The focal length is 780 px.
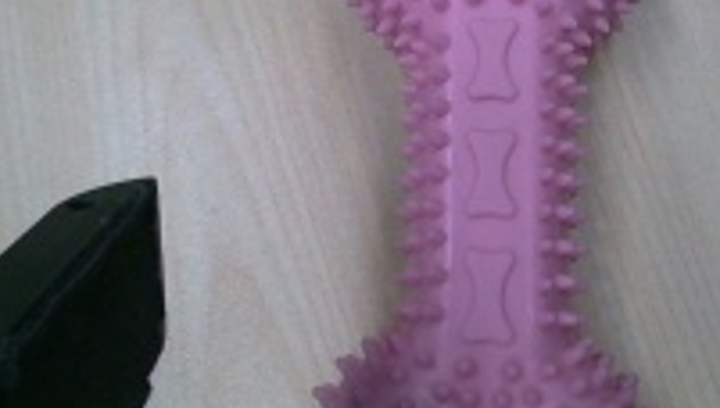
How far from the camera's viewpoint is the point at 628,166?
0.16 meters

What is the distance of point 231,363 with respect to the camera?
0.16 m

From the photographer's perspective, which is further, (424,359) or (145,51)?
(145,51)

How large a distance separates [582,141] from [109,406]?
111 millimetres

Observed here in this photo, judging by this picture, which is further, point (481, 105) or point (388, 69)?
point (388, 69)

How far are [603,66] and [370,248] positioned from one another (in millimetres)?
62

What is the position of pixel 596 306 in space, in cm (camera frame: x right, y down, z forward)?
(4.7, 2.0, 15.3)

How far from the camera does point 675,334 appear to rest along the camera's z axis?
0.15 metres

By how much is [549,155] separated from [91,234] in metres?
0.08

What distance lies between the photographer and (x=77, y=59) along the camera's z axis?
178 millimetres

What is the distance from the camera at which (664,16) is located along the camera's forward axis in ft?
0.53

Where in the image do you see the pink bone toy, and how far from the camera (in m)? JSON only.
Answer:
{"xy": [488, 205], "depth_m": 0.132}

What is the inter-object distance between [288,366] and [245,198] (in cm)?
3.6

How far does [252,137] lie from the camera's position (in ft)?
0.56

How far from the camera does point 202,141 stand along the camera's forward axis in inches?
6.73

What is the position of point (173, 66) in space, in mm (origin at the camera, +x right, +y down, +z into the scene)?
(-42, -31, 175)

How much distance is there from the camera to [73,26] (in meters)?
0.18

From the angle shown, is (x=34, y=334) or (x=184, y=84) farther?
(x=184, y=84)
